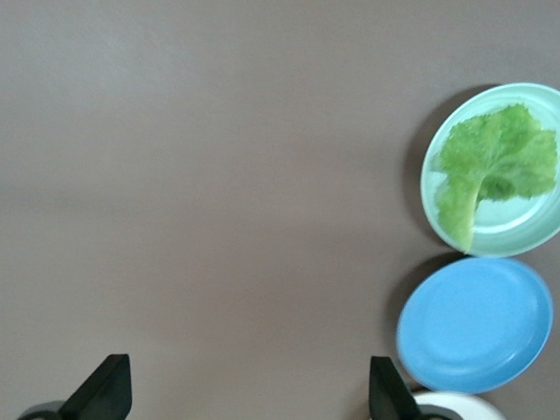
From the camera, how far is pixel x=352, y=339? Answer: 21.3 in
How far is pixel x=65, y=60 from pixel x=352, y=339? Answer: 19.0 in
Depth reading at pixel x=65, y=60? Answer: 17.4 in
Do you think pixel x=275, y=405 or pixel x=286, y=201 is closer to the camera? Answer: pixel x=286, y=201
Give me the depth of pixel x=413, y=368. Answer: 21.0 in
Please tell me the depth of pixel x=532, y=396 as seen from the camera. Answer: 22.6 in
